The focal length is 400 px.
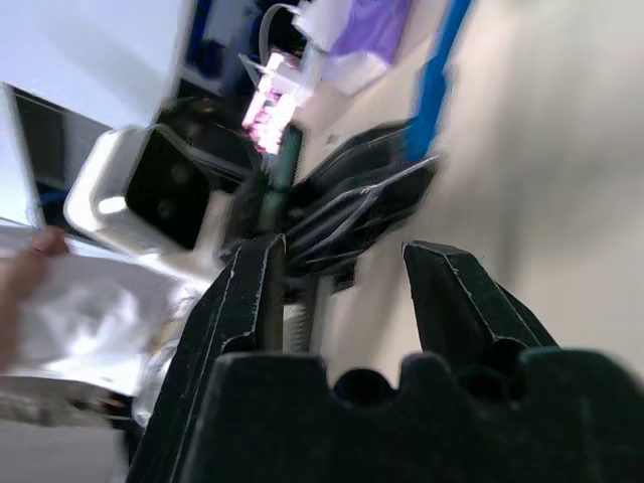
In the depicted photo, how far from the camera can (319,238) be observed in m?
0.143

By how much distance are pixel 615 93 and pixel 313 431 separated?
7.31 inches

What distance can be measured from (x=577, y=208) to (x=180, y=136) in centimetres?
17.0

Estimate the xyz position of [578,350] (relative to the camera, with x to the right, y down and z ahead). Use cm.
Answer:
(4.0, 1.7, 6.1)

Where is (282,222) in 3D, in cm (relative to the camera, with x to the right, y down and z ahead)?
(-1.3, -0.6, 15.8)

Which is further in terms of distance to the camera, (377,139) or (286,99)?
(286,99)

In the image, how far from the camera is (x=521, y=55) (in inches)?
8.58

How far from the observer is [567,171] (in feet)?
0.558

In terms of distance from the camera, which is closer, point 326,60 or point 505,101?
point 505,101

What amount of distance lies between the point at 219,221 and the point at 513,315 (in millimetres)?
141

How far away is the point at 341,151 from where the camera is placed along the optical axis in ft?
0.482

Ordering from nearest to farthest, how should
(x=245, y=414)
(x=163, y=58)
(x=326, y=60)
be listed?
(x=245, y=414)
(x=326, y=60)
(x=163, y=58)

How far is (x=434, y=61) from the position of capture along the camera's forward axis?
109 millimetres

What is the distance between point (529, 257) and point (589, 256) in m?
0.025

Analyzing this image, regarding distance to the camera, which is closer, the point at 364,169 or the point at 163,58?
the point at 364,169

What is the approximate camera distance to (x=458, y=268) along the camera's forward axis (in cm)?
8.2

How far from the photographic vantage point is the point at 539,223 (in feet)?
0.569

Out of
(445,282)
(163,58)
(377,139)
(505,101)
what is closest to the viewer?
(445,282)

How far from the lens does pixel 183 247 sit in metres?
0.163

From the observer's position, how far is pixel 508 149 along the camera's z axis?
0.672ft

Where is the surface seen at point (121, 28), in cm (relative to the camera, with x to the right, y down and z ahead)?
(-47.5, -51.2, 97.4)

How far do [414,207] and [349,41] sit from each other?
0.329 metres

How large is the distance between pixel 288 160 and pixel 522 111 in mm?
126
